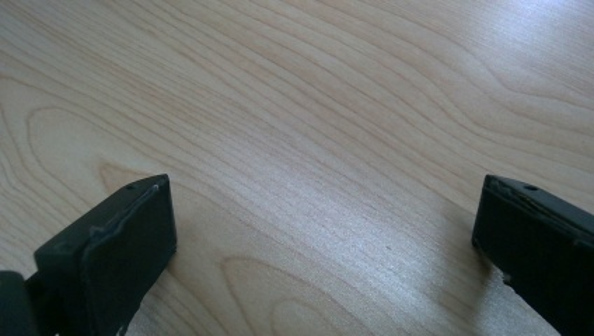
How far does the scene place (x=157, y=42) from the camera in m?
0.135

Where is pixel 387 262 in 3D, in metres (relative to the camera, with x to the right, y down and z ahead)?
(0.028, 0.030, 0.095)

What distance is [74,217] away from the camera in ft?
0.328

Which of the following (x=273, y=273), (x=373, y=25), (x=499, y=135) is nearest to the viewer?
(x=273, y=273)

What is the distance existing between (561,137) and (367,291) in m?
0.095

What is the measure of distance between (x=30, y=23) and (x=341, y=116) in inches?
5.87

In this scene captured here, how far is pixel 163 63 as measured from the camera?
13.0 cm

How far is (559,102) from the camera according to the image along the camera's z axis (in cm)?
12.1

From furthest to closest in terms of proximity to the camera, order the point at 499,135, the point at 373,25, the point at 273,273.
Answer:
the point at 373,25 > the point at 499,135 > the point at 273,273

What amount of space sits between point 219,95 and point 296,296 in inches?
3.17

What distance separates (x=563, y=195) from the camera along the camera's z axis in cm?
10.4

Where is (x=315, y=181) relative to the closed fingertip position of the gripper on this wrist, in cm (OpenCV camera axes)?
(-0.2, -0.2, -0.6)

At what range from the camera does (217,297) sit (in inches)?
3.56

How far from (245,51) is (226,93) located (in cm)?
2.4

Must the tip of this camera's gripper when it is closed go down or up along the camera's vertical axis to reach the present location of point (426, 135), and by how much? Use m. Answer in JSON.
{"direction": "up", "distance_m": 0.019}

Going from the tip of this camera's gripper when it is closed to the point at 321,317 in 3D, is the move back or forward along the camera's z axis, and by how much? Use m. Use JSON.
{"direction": "back", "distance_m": 0.024}

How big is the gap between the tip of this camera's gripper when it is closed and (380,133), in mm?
30

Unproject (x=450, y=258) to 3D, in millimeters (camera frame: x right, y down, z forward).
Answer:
(49, 29, 96)

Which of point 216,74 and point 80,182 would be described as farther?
point 216,74

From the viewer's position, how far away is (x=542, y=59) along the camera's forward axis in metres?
0.131

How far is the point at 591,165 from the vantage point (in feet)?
0.358

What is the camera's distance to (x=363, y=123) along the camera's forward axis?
0.117 metres

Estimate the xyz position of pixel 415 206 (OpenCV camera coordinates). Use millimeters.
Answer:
(40, 13, 103)

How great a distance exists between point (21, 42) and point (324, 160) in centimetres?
14.4

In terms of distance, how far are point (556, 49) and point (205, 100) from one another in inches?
6.07

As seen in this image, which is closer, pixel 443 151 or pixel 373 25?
pixel 443 151
